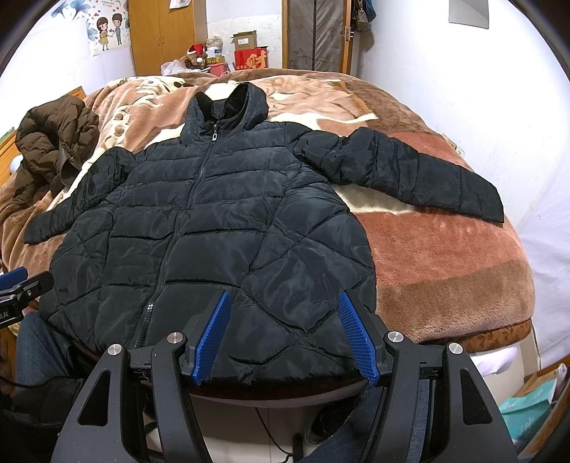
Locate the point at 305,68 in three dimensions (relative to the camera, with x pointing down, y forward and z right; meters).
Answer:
(-2.428, 2.409, 0.318)

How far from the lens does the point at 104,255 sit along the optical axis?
26.5cm

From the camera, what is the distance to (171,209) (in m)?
0.333

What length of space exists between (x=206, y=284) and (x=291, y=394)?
0.493 feet

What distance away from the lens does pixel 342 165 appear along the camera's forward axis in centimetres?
36.0

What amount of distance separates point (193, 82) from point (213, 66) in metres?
1.447

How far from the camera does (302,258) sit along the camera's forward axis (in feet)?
0.775

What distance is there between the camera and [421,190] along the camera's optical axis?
334mm

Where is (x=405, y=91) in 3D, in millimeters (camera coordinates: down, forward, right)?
(-1267, 1343, 1046)

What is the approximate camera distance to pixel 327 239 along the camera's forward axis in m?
0.241

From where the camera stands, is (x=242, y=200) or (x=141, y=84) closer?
(x=242, y=200)

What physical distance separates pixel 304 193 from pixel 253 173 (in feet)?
0.370

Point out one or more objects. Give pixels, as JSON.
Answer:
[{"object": "wooden wardrobe", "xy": [162, 36]}, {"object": "open cardboard box", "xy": [245, 40]}]

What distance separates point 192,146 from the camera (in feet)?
1.505

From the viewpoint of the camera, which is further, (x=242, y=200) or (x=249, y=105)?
(x=249, y=105)

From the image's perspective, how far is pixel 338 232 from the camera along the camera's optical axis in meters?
0.242

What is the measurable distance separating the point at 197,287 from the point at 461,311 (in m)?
0.329
